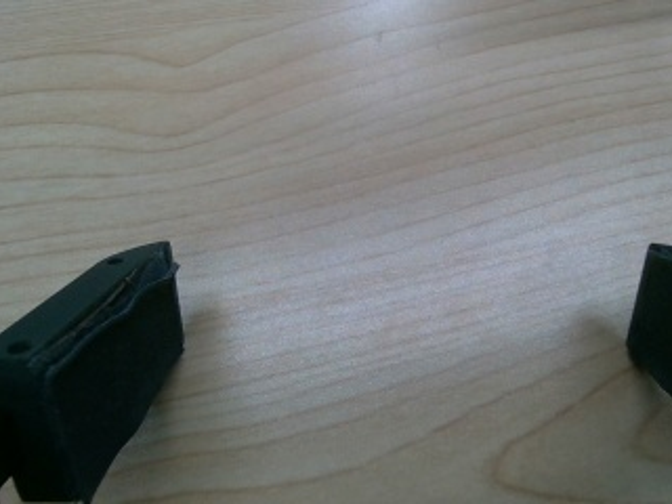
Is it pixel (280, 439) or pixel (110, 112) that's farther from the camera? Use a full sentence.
Between pixel (280, 439) and pixel (110, 112), the one lying at greater depth is pixel (110, 112).

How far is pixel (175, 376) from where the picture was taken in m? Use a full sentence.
From the lens, pixel (175, 376) is about 0.099 m away.

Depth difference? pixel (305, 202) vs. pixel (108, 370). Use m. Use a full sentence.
Pixel (305, 202) sits deeper in the scene than pixel (108, 370), by 0.048 m.

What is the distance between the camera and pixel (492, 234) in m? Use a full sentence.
Along the camera's viewing axis, pixel (492, 234) is 0.108 m out.

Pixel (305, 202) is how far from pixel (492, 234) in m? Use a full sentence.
A string stretched from pixel (492, 234) to pixel (305, 202) would measure 0.046 m.

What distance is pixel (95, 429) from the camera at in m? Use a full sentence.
Along the camera's viewing axis, pixel (95, 429) is 0.063 m out.

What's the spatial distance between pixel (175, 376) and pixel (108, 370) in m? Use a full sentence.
The distance from pixel (175, 376) to pixel (108, 370) is 0.034 m.

